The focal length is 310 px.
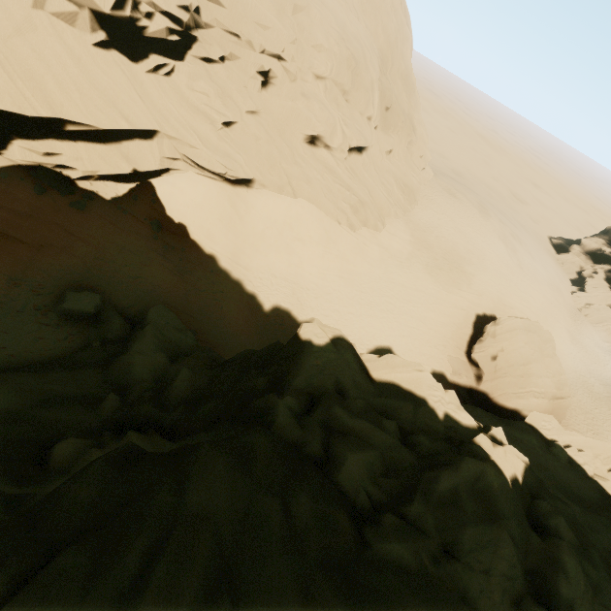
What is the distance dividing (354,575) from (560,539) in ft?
19.3

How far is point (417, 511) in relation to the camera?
608 centimetres

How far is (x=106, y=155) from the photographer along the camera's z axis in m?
16.9

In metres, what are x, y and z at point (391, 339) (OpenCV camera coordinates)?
(7.24, 2.91, 26.15)

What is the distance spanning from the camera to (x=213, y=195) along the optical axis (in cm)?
2130

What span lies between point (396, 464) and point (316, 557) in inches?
138

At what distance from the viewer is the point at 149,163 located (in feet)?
60.3

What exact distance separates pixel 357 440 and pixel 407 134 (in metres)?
34.6

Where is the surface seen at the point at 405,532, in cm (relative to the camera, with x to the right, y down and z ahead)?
(185, 419, 571)

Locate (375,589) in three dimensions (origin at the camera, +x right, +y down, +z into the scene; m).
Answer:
(0.97, 3.90, 4.27)

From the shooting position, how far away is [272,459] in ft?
18.4

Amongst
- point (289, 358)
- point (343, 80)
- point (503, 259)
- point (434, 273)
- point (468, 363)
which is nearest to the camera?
point (289, 358)

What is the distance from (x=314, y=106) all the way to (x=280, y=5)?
5.66 meters

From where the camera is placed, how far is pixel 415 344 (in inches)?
1060

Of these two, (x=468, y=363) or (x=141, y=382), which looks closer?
(x=141, y=382)

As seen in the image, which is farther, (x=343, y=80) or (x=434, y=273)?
(x=434, y=273)

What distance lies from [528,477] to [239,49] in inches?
978

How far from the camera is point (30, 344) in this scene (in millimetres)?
12368

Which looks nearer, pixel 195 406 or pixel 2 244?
pixel 195 406

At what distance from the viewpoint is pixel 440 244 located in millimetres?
34420

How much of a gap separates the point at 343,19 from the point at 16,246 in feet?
82.0

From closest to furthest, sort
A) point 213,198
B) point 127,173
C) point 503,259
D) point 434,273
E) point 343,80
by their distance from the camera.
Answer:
point 127,173 < point 213,198 < point 343,80 < point 434,273 < point 503,259

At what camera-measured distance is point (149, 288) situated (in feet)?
55.9
